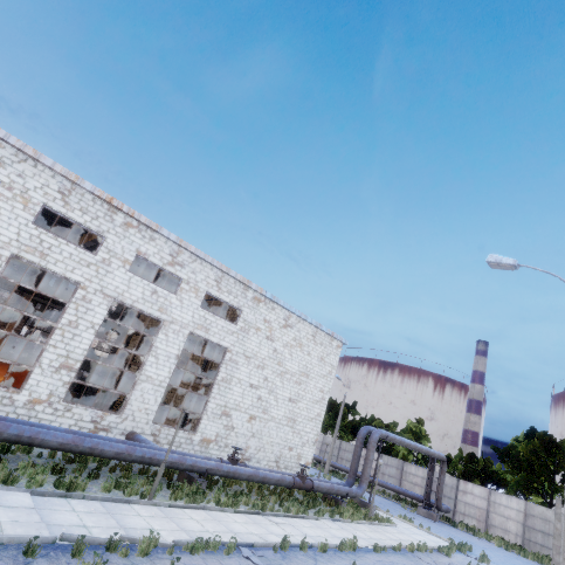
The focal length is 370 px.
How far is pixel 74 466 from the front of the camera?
14973 mm

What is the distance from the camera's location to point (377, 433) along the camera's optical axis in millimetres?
25959

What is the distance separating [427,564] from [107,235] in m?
21.5

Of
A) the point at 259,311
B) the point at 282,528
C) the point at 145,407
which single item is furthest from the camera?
the point at 259,311

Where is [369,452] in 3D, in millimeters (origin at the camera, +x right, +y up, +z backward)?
(5995, -11689, -25431)

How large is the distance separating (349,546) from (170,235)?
1685cm

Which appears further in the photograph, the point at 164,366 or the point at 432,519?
the point at 432,519

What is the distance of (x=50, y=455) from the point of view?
1497 cm

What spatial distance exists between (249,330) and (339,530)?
12.0 metres

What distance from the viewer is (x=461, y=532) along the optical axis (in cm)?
2917

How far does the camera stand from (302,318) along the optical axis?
90.2ft

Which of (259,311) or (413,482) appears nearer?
(259,311)

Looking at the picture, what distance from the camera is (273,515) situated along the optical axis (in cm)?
1659

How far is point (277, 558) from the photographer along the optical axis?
38.7ft

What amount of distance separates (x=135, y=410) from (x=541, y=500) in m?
39.6

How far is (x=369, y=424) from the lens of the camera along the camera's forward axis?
47.5 metres

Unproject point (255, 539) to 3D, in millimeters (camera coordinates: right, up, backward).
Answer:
(-892, -8841, -12889)

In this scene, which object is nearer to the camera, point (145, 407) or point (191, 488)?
point (191, 488)

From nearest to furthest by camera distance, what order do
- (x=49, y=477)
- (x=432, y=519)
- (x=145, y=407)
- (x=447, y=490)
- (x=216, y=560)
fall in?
(x=216, y=560) < (x=49, y=477) < (x=145, y=407) < (x=432, y=519) < (x=447, y=490)

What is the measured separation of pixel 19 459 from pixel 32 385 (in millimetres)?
3648

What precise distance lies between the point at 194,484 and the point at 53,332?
9196 millimetres

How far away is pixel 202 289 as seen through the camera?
73.1ft

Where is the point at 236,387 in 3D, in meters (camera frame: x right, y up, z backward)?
(-2.79, -6.62, -23.56)
